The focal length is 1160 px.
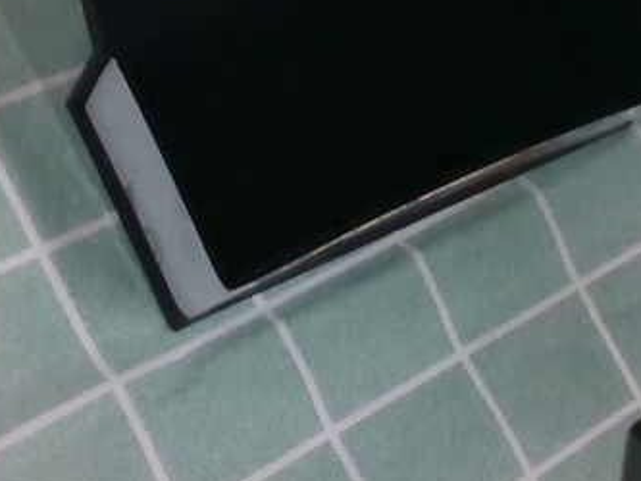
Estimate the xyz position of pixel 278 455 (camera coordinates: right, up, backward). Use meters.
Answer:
(-0.011, -0.056, -0.301)

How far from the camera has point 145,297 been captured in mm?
298

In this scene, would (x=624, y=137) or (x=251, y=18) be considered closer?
(x=251, y=18)

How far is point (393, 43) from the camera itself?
29.3 cm

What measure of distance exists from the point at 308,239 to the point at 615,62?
0.106m

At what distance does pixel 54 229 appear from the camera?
294mm

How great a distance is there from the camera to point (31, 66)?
0.994ft

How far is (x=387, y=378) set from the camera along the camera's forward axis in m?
0.318

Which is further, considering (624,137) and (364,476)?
(624,137)

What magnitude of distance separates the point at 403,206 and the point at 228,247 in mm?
48

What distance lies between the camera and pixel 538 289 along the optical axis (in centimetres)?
34.2

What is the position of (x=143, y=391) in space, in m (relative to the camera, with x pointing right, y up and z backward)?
(-0.045, -0.038, -0.292)

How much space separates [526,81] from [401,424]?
0.319 ft

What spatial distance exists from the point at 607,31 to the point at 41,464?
0.616 feet

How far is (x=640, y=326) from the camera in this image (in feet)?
1.155

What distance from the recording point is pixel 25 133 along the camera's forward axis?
0.978 feet

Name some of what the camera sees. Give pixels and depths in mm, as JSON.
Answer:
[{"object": "case", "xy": [341, 16], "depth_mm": 288}]

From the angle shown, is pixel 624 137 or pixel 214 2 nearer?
pixel 214 2
